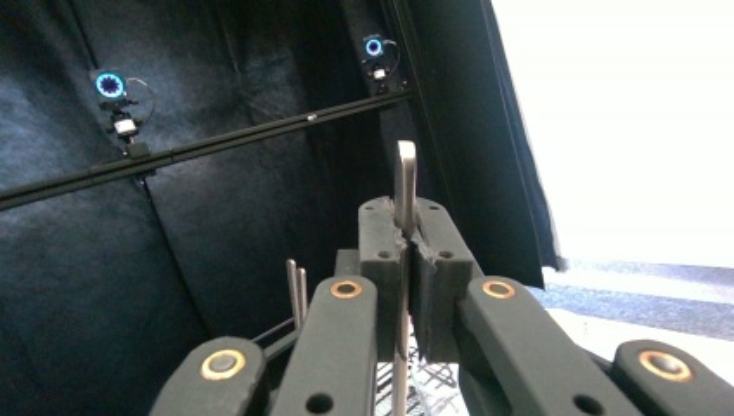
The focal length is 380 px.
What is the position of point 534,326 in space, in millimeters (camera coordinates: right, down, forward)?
(29, 21, 65)

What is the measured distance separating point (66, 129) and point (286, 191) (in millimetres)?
606

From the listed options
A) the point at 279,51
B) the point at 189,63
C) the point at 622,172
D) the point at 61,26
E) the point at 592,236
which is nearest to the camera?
the point at 61,26

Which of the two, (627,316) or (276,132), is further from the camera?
(627,316)

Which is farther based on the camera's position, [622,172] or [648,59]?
[622,172]

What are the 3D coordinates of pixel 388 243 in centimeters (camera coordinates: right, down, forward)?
(0.6, 0.9, 9.1)

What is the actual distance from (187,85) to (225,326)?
74.0 cm

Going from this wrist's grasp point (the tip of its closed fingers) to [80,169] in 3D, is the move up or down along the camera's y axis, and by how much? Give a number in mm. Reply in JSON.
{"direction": "up", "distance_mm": 108}

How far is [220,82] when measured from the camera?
1.17m

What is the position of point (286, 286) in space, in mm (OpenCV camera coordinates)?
(-264, 266, 1267)

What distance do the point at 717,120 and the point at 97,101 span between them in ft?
6.33

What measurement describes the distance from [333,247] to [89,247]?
72.5cm

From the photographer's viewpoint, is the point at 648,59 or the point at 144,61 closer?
the point at 144,61

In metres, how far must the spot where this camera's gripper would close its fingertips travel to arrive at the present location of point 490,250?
1.53

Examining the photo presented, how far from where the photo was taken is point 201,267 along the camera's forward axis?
1.13m

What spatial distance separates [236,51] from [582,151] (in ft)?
4.81

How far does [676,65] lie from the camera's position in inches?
51.55

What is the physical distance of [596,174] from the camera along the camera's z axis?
1.63m

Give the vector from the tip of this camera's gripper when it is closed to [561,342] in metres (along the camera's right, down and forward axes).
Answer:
(0.023, 0.014, -0.051)

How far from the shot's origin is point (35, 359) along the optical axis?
87.1 cm

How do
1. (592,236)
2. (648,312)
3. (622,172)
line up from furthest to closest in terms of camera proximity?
(592,236), (622,172), (648,312)

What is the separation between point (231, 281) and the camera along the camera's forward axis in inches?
46.24

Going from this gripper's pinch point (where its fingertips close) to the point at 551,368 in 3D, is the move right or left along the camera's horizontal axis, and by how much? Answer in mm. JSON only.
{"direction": "right", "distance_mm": 19}

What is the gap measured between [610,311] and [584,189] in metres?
0.54

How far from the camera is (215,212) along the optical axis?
3.780 feet

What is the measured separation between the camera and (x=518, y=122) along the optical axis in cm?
179.6

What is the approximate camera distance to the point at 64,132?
3.093 feet
